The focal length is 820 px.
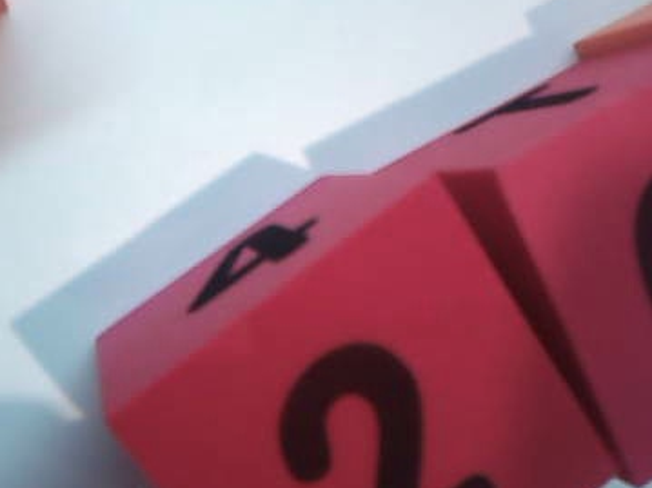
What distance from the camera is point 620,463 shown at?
4.61 inches

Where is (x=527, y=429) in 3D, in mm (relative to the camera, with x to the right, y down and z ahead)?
(27, 25, 110)

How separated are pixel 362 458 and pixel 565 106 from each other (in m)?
0.062

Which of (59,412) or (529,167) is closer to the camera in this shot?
(529,167)

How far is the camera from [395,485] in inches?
4.13

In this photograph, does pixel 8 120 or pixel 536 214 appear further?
pixel 8 120

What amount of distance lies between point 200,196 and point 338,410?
0.058 m

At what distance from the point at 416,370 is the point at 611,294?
3.0 centimetres

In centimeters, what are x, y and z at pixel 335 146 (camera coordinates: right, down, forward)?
(0.2, -1.8, 15.2)

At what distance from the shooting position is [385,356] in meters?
0.103

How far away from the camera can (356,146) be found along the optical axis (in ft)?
0.504

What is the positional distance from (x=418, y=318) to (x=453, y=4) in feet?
0.255

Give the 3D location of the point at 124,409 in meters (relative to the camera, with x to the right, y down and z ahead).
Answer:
(-0.023, 0.019, 0.096)

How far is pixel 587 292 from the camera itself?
112 millimetres

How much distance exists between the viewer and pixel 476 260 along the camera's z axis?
0.106 m

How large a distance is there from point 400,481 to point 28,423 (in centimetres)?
6.9

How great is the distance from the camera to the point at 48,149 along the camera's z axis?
138 millimetres

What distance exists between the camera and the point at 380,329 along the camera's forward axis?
103 millimetres

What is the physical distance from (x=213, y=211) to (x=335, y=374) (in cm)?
5.4

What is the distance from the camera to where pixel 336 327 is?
101mm
